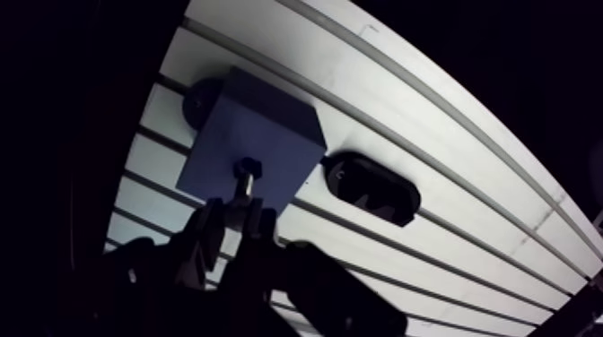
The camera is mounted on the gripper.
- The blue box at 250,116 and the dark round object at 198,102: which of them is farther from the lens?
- the dark round object
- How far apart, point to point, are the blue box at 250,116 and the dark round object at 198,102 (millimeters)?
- 76mm
